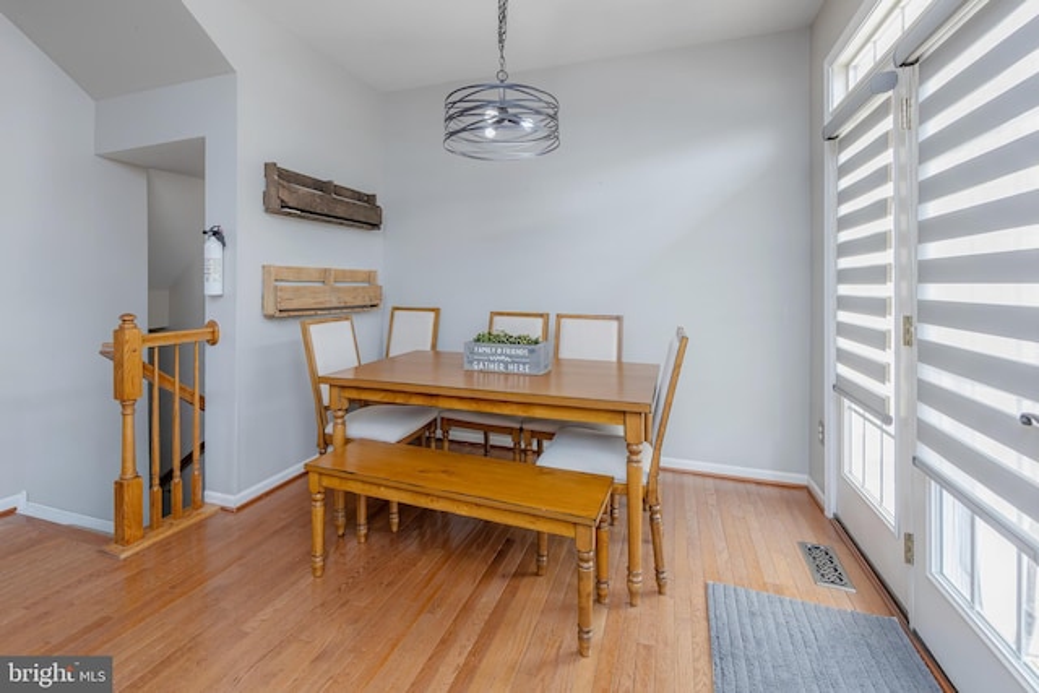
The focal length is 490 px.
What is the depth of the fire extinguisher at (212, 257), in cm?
258.8
